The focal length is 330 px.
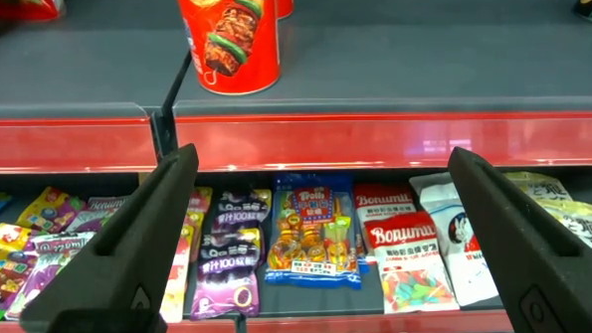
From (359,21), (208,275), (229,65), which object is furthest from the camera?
(208,275)

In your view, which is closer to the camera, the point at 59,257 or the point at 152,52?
the point at 152,52

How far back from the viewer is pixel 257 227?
0.617m

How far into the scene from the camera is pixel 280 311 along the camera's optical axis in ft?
1.733

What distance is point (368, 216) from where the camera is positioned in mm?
628

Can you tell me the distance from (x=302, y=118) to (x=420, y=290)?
44.1cm

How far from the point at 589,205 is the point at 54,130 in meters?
0.871

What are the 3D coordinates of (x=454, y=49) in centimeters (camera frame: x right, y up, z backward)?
(14.3, 10.6, -29.5)

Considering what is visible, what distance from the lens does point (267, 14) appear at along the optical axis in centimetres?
21.6

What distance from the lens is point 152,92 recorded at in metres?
0.251

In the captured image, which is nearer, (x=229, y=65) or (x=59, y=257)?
(x=229, y=65)

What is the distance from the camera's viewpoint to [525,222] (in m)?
0.089

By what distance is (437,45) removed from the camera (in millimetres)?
302

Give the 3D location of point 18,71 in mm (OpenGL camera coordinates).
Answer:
(-233, 80, -279)

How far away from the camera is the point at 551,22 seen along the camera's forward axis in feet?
1.108

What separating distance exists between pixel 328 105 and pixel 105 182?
655 mm

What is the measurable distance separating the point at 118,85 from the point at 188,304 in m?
0.400

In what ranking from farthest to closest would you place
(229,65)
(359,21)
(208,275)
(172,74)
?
(208,275) → (359,21) → (172,74) → (229,65)

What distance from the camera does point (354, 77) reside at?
26.0 cm

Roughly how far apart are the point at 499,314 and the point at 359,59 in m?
0.509

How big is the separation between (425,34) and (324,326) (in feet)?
1.473

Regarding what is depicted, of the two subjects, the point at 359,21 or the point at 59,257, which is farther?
the point at 59,257

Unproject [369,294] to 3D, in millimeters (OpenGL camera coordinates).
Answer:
(124, -216, -543)
